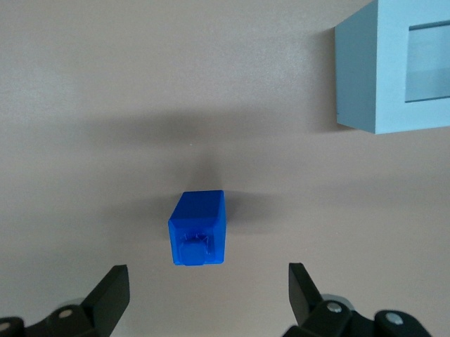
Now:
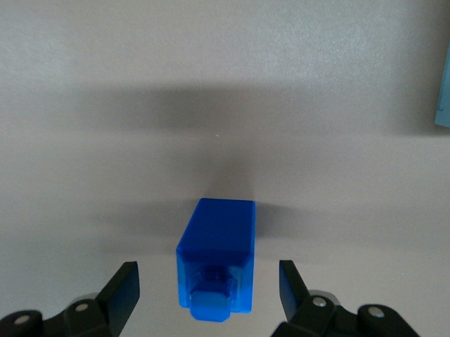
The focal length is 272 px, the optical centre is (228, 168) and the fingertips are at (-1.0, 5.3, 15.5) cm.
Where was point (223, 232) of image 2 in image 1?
[200, 209]
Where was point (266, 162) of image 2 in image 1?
[228, 160]
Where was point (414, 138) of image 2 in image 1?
[325, 134]
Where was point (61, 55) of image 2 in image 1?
[73, 97]
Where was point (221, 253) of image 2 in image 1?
[198, 221]
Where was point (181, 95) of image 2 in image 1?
[162, 118]
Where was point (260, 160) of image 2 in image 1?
[223, 159]
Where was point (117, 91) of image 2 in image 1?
[116, 120]
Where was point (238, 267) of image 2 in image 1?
[211, 228]
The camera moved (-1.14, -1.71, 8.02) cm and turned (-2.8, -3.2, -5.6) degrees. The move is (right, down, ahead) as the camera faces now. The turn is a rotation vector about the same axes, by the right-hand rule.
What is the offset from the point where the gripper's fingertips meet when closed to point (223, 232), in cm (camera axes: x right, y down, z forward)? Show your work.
Match in image 1: (200, 209)
Lens distortion: small
Corrected for the turn = (200, 209) rotated by (2.8, 3.2, 5.6) degrees = (212, 193)
Parallax in y = 193 - 232 = -39 px
Pixels from centre = 193 - 168 = 25 px
Depth = (focal length * move down - pixels from centre * move ahead) / parallax = (272 * (-1.71) - 25 * 8.02) / (-39) = (-465.12 - 200.5) / (-39) = -665.62 / (-39) = 17.1 cm
Right of the camera = (x - centre x) * depth / focal length = (223 - 228) * 17.1 / 272 = -0.3 cm
Down from the camera = (y - centre y) * depth / focal length = (232 - 168) * 17.1 / 272 = 4.0 cm
From the fingertips = (right, down, depth) - fingertips = (-0.3, 4.0, 17.1) - (-1.0, 5.3, 15.5) = (0.7, -1.3, 1.6) cm
Between the fingers? no
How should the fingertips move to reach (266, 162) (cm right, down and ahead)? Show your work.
Match in image 1: (228, 160)
Lens distortion: small
Corrected for the turn = (228, 160) rotated by (2.8, 3.2, 5.6) degrees = (245, 147)
Parallax in x = 245 - 266 = -21 px
Pixels from centre = 245 - 228 = 17 px
Depth = (focal length * move right - pixels from centre * move ahead) / parallax = (272 * (-1.14) - 17 * 8.02) / (-21) = (-310.08 - 136.34) / (-21) = -446.42 / (-21) = 21.3 cm
Right of the camera = (x - centre x) * depth / focal length = (266 - 228) * 21.3 / 272 = 3.0 cm
Down from the camera = (y - centre y) * depth / focal length = (162 - 168) * 21.3 / 272 = -0.5 cm
From the fingertips = (right, down, depth) - fingertips = (3.0, -0.5, 21.3) - (-1.0, 5.3, 15.5) = (4.0, -5.8, 5.8) cm
Between the fingers? no
